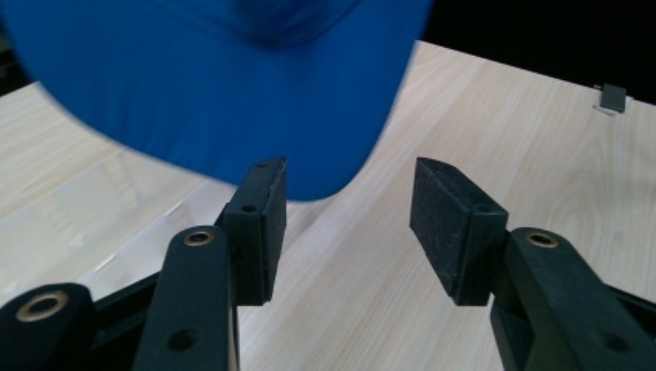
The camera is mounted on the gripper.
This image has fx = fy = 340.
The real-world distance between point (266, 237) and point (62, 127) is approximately 36.1 centimetres.
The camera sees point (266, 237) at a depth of 7.9 centimetres.
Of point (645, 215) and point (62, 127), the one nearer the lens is point (645, 215).
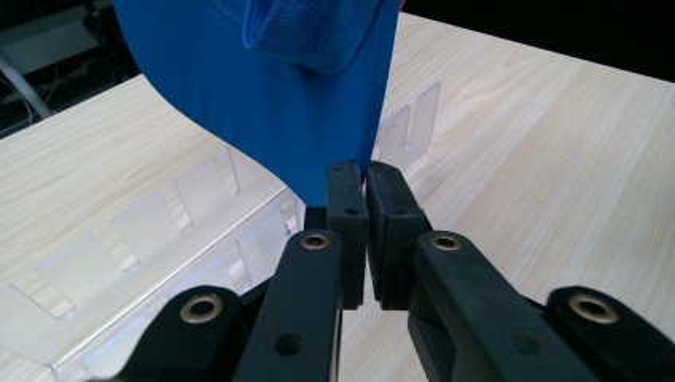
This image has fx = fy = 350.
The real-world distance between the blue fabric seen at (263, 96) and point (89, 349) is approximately 18.6 centimetres.
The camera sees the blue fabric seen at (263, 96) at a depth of 17.4 centimetres.
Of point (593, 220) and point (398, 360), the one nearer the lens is point (398, 360).
